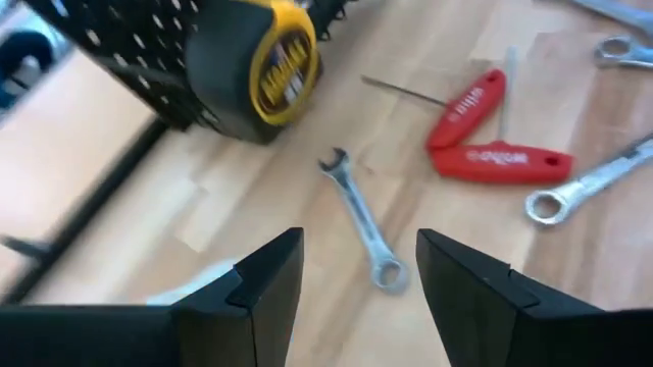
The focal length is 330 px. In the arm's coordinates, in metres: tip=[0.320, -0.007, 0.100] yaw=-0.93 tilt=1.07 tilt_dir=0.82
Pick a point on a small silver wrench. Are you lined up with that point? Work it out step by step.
Small silver wrench: pixel (363, 220)
Going straight down, the gripper lands at: (408, 332)
Error right in the image ≈ -0.020 m
Error up in the image ≈ 0.076 m
Image right, in the arm's axes = (cos(yaw), sin(yaw)) = (cos(-0.93), sin(-0.93)) = (0.598, -0.802)
Image up, in the arm's axes = (-sin(yaw), cos(yaw)) = (0.802, 0.598)
Move = error right × image right + error up × image up = -0.020 × (0.598, -0.802) + 0.076 × (0.802, 0.598) = (0.049, 0.061) m
Goal = tip + move = (0.320, -0.007) + (0.049, 0.061) = (0.369, 0.054) m
Distance to move = √(0.049² + 0.061²) = 0.078 m
Lined up (within 0.02 m)? 0.078 ≥ 0.02, so no
